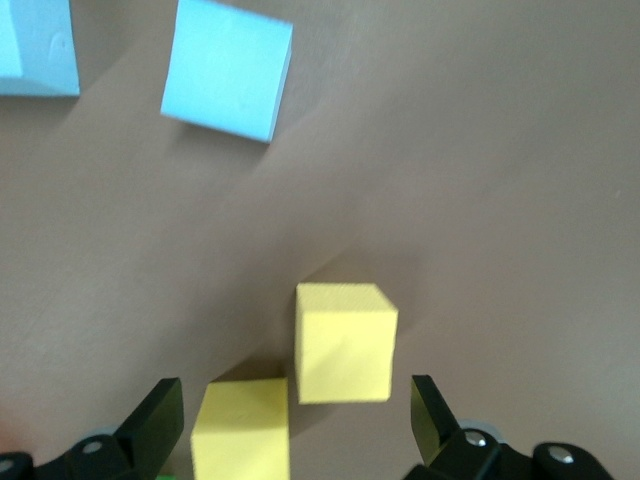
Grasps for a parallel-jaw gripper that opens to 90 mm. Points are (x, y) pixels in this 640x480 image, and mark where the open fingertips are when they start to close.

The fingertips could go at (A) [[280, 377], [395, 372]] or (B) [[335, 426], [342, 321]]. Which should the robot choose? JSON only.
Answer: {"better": "A", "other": "finger_hits_object"}

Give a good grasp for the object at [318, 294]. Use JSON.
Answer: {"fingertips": [[277, 337], [400, 338]]}

